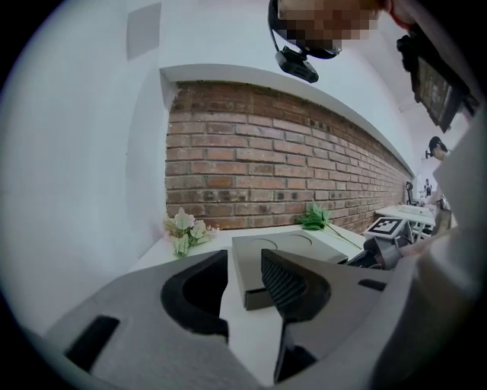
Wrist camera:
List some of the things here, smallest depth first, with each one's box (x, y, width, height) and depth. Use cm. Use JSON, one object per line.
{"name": "gray cardboard box", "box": [232, 231, 116, 79], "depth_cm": 25.6}
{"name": "green leafy plant", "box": [164, 208, 55, 49], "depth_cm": 32.8}
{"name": "green leafy plant", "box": [297, 203, 65, 47], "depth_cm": 46.5}

